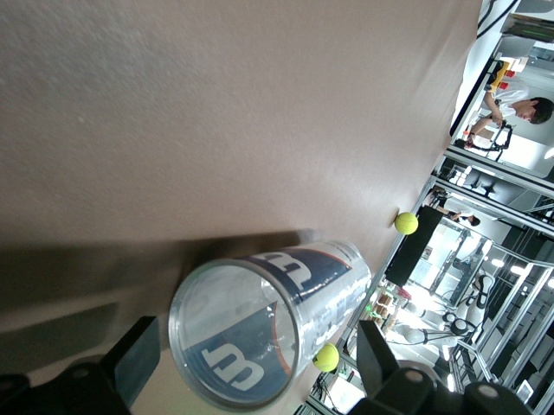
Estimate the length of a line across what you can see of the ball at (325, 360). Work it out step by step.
Physical size ~ 6.1 cm
Opposite edges: (319, 368), (336, 348)
Apparent size = sqrt((336 - 319)**2 + (368 - 348)**2) = 26 px
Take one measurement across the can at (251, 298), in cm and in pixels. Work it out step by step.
Physical size ~ 7.0 cm
Opposite edges: (210, 262), (314, 354)
Apparent size = sqrt((314 - 210)**2 + (354 - 262)**2) = 139 px
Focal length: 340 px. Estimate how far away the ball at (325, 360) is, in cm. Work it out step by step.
Depth = focal length * physical size / apparent size = 340 * 6.1 / 26 = 79.8 cm
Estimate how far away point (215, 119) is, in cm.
14.1
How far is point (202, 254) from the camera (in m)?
0.182
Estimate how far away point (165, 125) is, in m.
0.120
